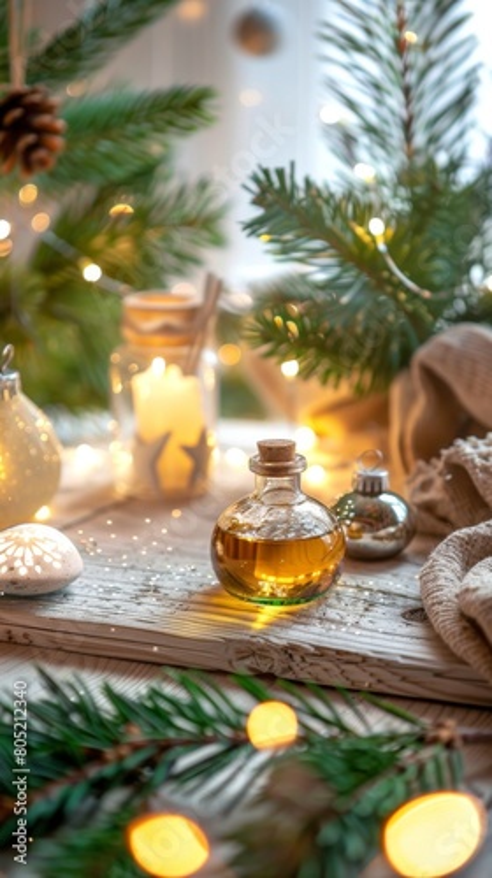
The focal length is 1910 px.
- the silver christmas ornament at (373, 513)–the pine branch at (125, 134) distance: 37.2 cm
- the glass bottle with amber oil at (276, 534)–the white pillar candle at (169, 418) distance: 22.3 cm
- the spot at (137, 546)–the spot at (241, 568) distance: 13.0 cm
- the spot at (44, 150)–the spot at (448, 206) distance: 25.1 cm
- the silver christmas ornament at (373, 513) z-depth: 102.8 cm
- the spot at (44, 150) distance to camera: 115.2 cm
